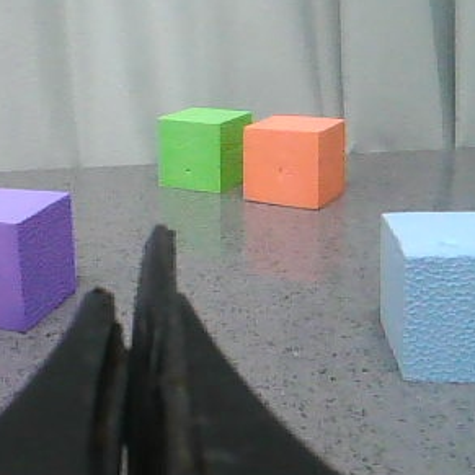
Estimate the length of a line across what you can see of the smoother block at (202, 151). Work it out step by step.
Actual size ≈ 7.1 cm
Edges: (200, 189), (205, 108)
Size in pixels = √((205 − 200)² + (189 − 108)²) = 81 px
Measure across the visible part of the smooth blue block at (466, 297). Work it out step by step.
Actual size ≈ 8.0 cm
Edges: (466, 213), (466, 381)
Size in pixels = 381 − 213 = 168 px
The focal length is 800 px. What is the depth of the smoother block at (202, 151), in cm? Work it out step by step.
Distance = focal length × actual size / size in pixels = 800 × 7.1 / 81 = 70.1 cm
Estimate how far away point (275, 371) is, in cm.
37.0
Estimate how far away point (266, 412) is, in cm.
8.5
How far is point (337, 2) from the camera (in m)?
0.758
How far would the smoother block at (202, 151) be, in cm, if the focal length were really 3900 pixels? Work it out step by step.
Distance = focal length × actual size / size in pixels = 3900 × 7.1 / 81 = 341.9 cm
